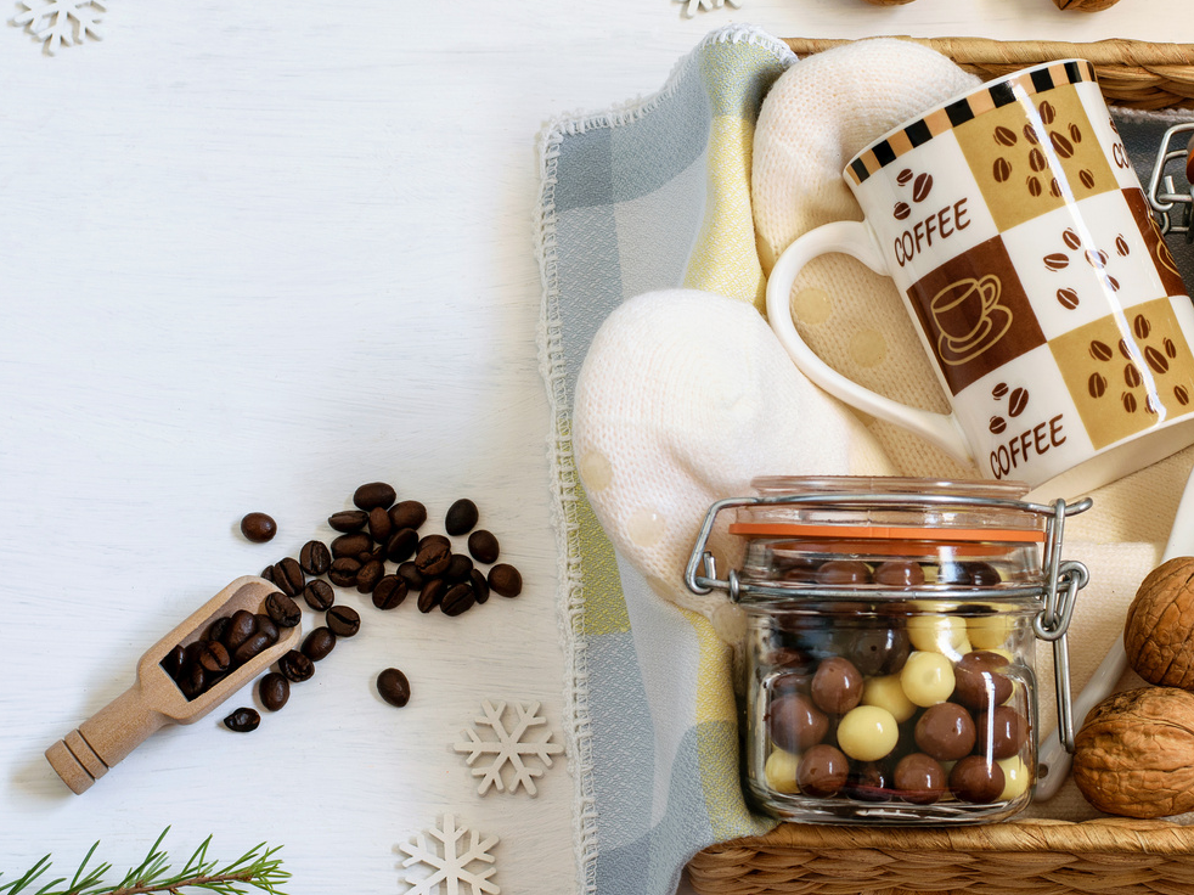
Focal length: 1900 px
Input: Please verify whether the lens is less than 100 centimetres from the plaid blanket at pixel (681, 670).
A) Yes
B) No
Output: A)
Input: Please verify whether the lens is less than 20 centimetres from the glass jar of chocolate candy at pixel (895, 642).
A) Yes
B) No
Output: B)
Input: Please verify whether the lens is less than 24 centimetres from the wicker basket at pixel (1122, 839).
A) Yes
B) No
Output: B)
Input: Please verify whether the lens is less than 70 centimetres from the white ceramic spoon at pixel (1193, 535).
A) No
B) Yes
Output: B)
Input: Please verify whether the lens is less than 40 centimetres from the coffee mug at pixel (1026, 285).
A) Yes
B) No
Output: B)
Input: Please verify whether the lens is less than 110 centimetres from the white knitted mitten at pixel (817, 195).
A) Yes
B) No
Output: A)
